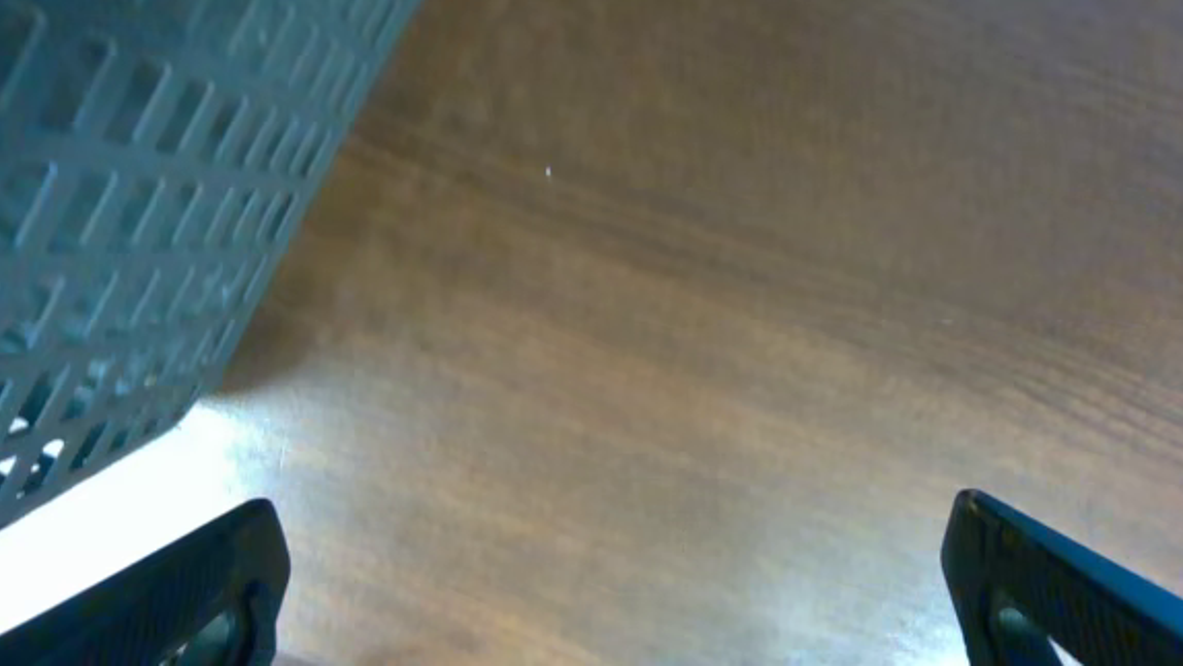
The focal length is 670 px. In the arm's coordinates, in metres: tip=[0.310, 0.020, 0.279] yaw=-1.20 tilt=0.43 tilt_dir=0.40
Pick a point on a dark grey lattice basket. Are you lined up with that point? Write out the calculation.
Dark grey lattice basket: pixel (176, 46)
Going straight down, the gripper lands at: (625, 343)
Error right in the image ≈ -0.135 m
Error up in the image ≈ 0.106 m
Image right, in the arm's axes = (cos(yaw), sin(yaw)) = (cos(-1.20), sin(-1.20)) = (0.362, -0.932)
Image up, in the arm's axes = (-sin(yaw), cos(yaw)) = (0.932, 0.362)
Move = error right × image right + error up × image up = -0.135 × (0.362, -0.932) + 0.106 × (0.932, 0.362) = (0.050, 0.164) m
New position = tip + move = (0.310, 0.020) + (0.050, 0.164) = (0.360, 0.184) m
Distance to move = √(0.050² + 0.164²) = 0.171 m
Lined up (within 0.02 m)? 0.171 ≥ 0.02, so no
